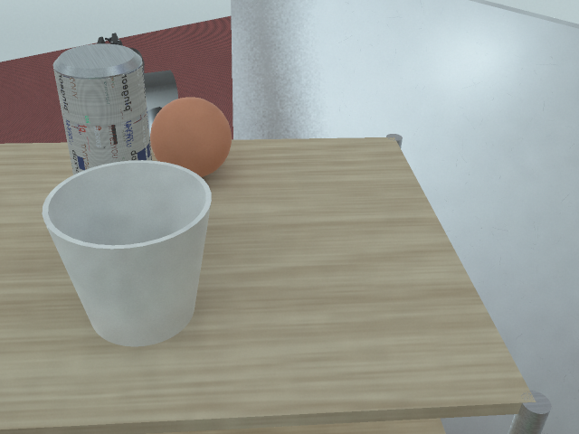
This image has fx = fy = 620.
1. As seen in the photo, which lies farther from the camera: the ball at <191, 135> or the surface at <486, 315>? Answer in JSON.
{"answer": "ball at <191, 135>"}
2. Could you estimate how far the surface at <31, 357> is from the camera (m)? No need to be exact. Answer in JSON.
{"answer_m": 0.35}
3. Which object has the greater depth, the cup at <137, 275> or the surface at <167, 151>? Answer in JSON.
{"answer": "surface at <167, 151>"}
